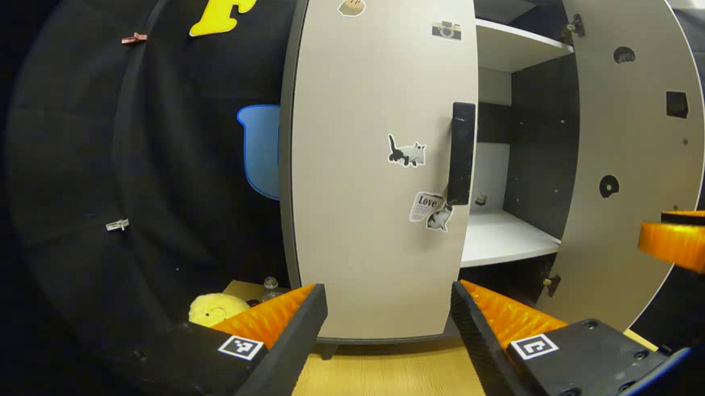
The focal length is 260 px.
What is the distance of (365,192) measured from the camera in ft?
1.152

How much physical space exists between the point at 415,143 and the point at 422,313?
0.337m

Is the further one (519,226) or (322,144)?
(519,226)

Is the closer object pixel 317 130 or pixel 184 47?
pixel 317 130

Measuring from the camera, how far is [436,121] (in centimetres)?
31.5

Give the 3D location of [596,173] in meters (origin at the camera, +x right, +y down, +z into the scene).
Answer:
(0.410, -0.029, 0.292)

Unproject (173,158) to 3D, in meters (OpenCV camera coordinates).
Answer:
(-0.601, -0.121, 0.702)

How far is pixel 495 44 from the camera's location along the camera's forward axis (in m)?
0.365

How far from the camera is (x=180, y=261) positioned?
0.818m

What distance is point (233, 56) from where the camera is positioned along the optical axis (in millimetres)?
624

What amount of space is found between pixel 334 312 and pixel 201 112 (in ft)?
2.363

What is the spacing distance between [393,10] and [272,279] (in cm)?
63.1

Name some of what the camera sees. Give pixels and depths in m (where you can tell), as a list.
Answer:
- small bottle (270, 287): 0.542 m
- table (387, 389)
- black vertical handle (461, 154): 0.295 m
- yellow plush toy (217, 308): 0.534 m

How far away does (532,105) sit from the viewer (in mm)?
470

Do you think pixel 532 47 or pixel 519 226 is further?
pixel 519 226

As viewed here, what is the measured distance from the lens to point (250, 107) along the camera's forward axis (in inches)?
26.56

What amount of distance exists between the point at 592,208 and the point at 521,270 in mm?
299

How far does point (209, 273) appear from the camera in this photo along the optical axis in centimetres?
84.7
